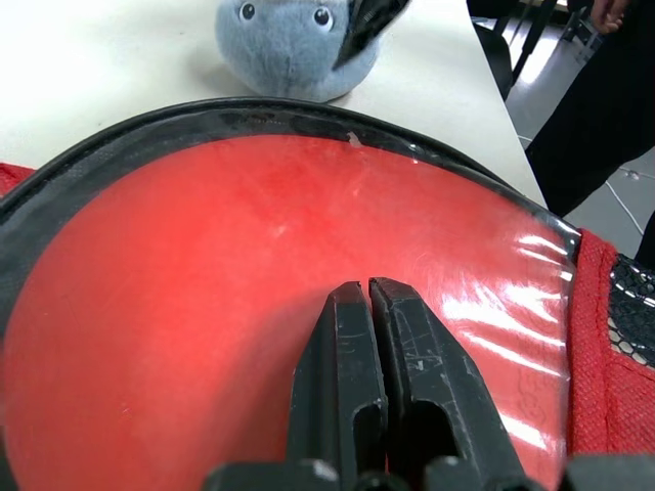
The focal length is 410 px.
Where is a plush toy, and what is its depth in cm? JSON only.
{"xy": [310, 50], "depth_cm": 16.9}
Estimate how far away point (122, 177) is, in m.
0.122
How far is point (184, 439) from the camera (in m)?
0.082
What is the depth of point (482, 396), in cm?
6.1
